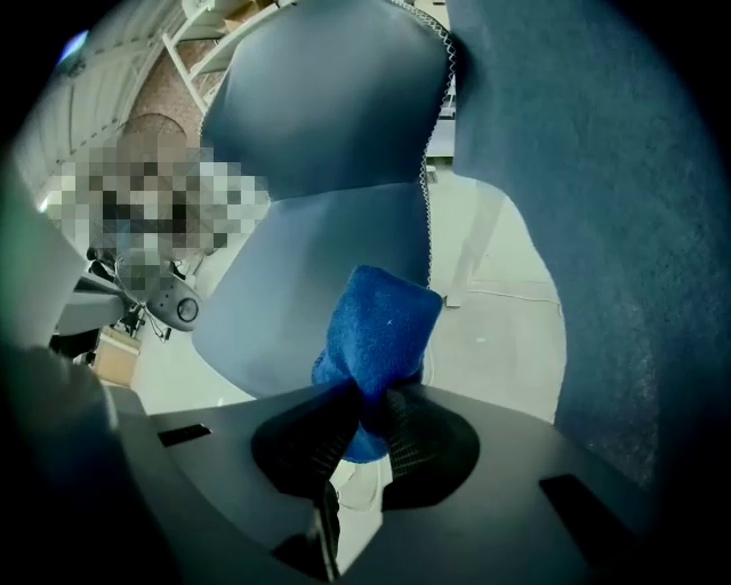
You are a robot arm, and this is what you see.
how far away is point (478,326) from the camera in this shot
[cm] 53.8
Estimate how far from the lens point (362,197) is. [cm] 29.5
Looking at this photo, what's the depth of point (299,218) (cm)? 30.8
